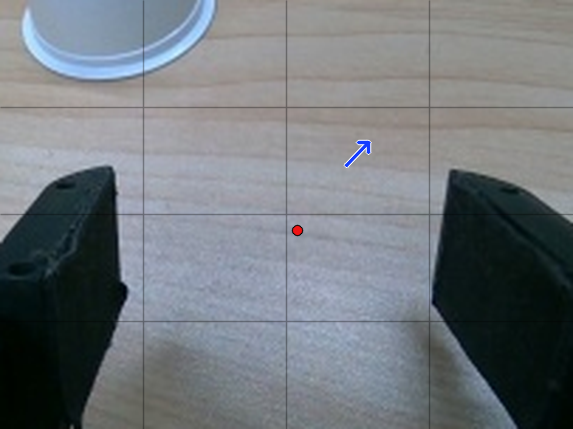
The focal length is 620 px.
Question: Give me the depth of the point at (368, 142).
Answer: Around 13.9 cm.

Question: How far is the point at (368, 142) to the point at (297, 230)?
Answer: Around 2.8 cm.

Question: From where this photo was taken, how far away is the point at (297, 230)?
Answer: Around 12.7 cm.

